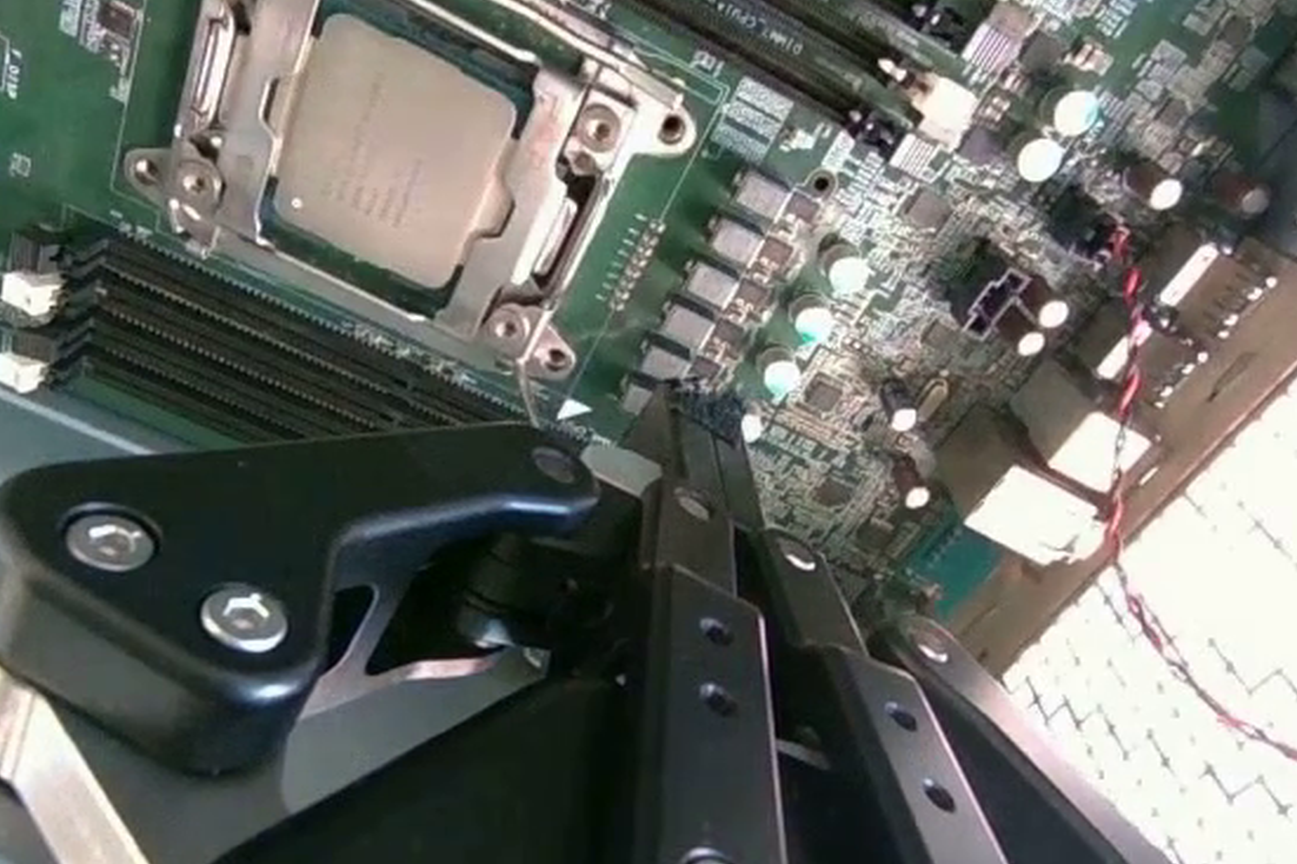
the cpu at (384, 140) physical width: 4.4 cm
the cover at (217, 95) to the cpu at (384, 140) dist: 3.3 cm
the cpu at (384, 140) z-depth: 17.9 cm
